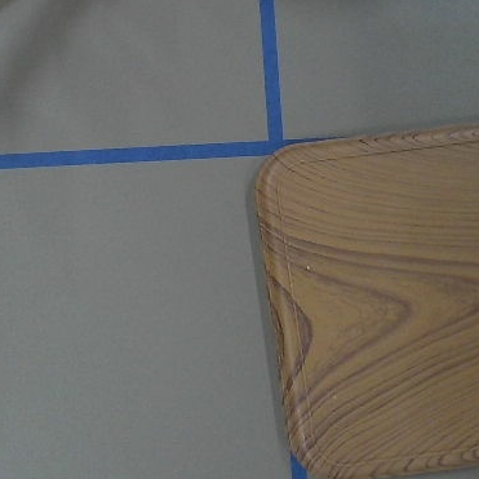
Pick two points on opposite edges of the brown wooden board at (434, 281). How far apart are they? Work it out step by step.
Actual span ~ 21.2 cm
Opposite edges: (417, 133), (456, 467)
Apparent span = sqrt((456 - 417)**2 + (467 - 133)**2) = 336 px
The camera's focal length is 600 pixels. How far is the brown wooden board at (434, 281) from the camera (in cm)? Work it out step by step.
Distance from the camera = focal length * actual span / apparent span = 600 * 21.2 / 336 = 37.9 cm
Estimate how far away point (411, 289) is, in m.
0.386
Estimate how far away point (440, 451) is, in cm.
37.5
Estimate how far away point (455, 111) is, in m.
0.408
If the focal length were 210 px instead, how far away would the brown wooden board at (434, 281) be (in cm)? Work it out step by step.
Distance from the camera = focal length * actual span / apparent span = 210 * 21.2 / 336 = 13.2 cm
